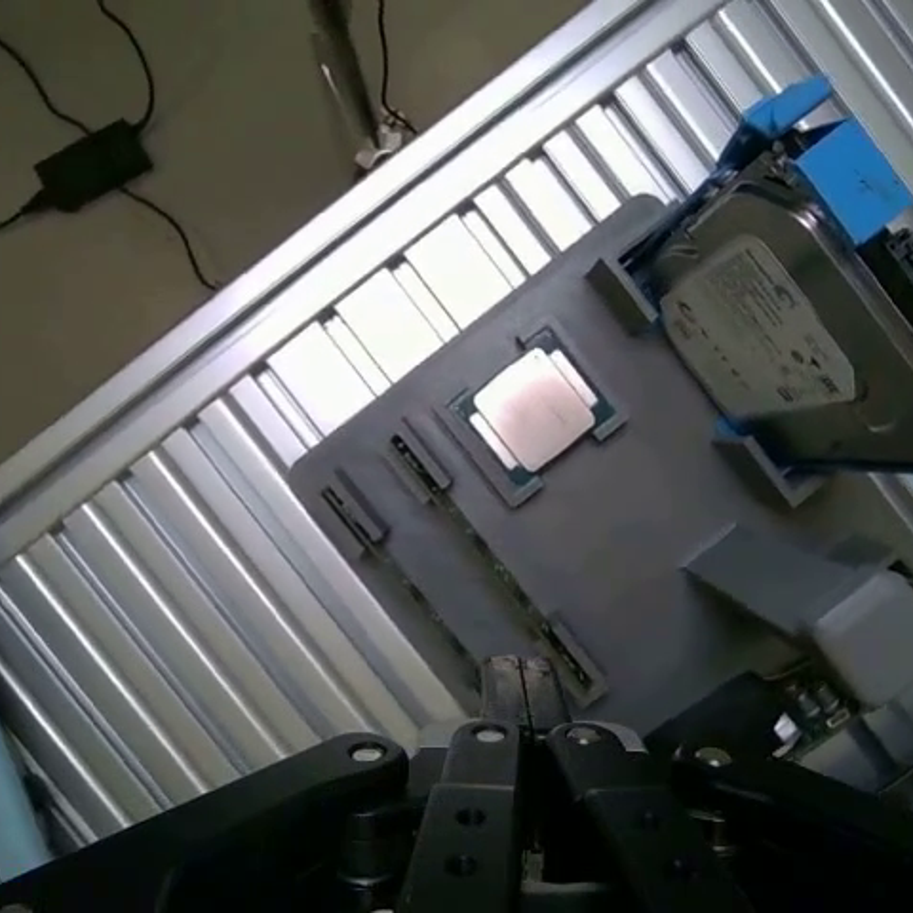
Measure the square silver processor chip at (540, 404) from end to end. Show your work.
Physical size ≈ 4.9 cm
Endpoints: (490, 445), (579, 374)
Size in the image = √((579 - 490)² + (445 - 374)²) = 114 px
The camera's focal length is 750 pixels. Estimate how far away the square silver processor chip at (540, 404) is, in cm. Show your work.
Depth = focal length · physical size / size in the image = 750 · 4.9 / 114 = 32.2 cm
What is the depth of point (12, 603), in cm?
34.6
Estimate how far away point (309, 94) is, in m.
1.160
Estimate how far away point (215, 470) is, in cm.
34.2
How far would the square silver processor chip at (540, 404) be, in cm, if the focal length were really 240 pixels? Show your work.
Depth = focal length · physical size / size in the image = 240 · 4.9 / 114 = 10.3 cm
